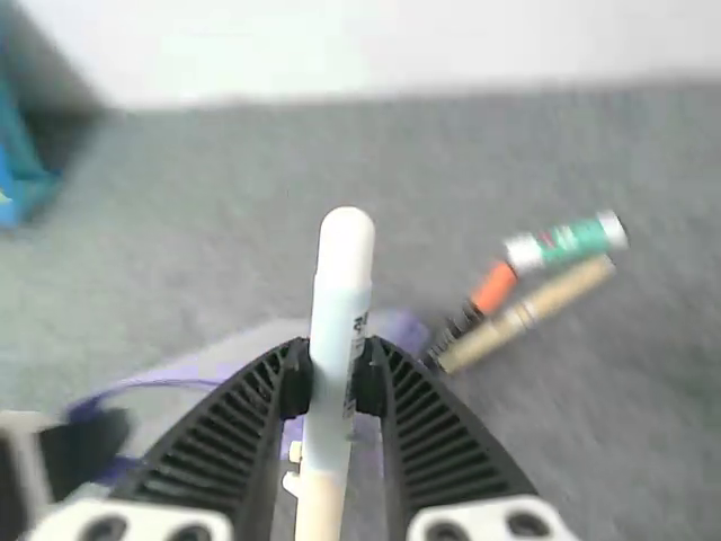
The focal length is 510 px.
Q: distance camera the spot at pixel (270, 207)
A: 0.507m
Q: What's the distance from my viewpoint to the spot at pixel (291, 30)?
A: 0.460m
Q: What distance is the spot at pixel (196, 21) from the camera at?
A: 0.469m
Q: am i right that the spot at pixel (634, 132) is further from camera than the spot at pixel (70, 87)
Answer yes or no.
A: no
